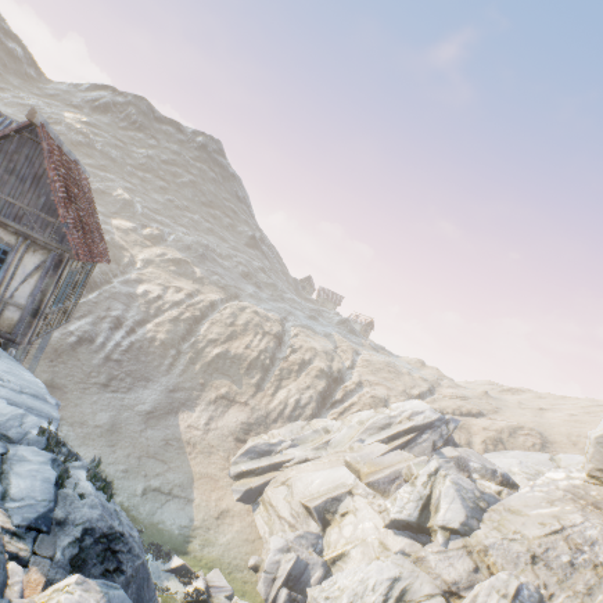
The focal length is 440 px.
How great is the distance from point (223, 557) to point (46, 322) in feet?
56.6

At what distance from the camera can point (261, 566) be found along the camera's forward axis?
23.7 meters

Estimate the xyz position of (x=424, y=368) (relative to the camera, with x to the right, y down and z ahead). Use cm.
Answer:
(2002, 1126, 7583)

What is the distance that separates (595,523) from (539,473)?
10.4 metres

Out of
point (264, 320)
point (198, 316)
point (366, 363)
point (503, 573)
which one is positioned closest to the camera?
point (503, 573)

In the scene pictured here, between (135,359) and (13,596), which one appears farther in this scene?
(135,359)

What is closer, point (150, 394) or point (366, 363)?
point (150, 394)

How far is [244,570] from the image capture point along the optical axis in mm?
23308

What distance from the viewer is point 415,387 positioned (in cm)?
5753

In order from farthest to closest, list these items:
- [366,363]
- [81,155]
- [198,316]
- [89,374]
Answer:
[81,155], [366,363], [198,316], [89,374]

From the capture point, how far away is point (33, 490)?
18.9 feet

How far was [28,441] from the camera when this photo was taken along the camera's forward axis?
6.83 metres

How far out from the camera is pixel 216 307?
5578cm

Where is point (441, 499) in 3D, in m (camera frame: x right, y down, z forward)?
(7.83, 11.36, 25.79)

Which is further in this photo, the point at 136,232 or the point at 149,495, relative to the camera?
the point at 136,232

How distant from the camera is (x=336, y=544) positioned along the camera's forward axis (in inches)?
991

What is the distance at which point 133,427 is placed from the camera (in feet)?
102

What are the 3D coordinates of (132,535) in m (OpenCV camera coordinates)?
(-2.61, 3.60, 6.41)

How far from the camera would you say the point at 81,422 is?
95.3ft

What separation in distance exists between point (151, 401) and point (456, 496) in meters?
23.0

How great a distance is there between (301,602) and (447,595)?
6.96 m

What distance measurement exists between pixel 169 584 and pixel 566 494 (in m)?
22.0

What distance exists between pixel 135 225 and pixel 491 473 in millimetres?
55338
